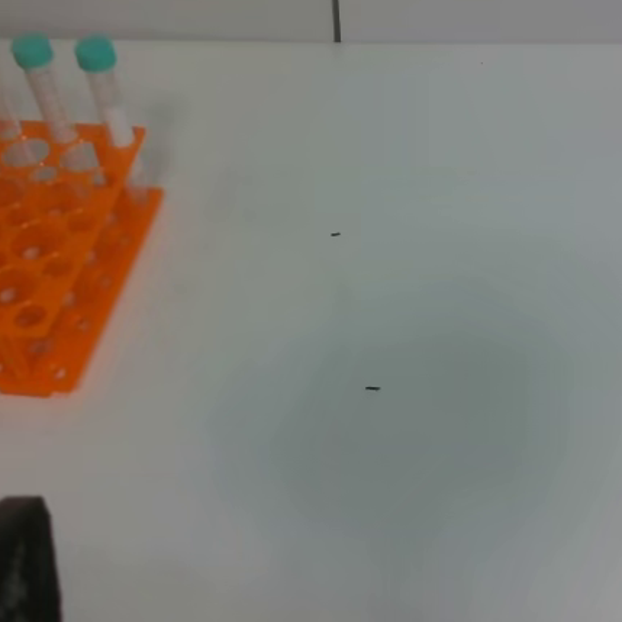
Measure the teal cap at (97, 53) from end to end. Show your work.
True size ≈ 2.1 cm
Edges: (76, 53), (115, 53)
Size in pixels = 115 − 76 = 39 px
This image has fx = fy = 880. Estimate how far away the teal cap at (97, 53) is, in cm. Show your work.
Distance from the camera = focal length × true size / size in pixels = 880 × 2.1 / 39 = 47.4 cm
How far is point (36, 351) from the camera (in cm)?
48.3
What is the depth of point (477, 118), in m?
0.636
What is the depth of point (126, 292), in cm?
52.8
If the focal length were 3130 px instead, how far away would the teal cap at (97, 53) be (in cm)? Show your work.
Distance from the camera = focal length × true size / size in pixels = 3130 × 2.1 / 39 = 168.5 cm
